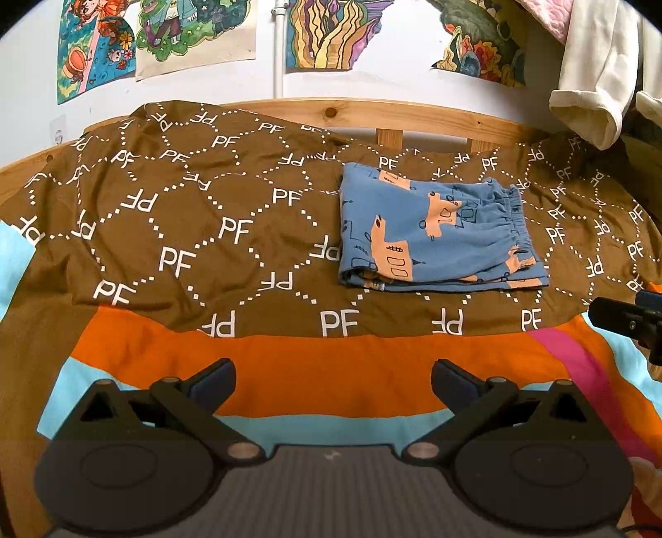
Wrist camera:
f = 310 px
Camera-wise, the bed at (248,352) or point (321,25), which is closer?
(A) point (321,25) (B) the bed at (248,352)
(B) the bed at (248,352)
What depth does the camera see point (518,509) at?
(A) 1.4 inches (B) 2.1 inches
(A) 1.4 inches
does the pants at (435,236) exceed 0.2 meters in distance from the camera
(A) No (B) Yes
(B) Yes
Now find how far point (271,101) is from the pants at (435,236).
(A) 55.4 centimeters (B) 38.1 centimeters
(B) 38.1 centimeters
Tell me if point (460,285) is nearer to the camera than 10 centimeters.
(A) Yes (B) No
(B) No
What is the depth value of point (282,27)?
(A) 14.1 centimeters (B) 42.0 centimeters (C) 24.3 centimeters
(B) 42.0 centimeters
